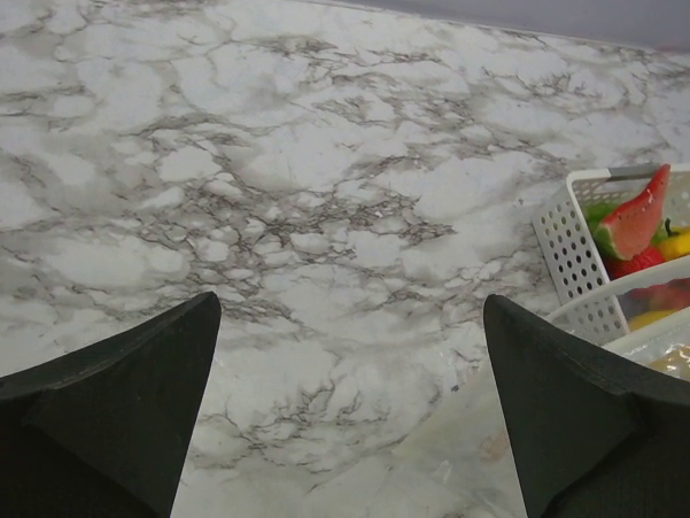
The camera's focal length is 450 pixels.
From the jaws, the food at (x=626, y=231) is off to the right as seen in the photo.
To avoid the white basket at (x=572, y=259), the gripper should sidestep left.
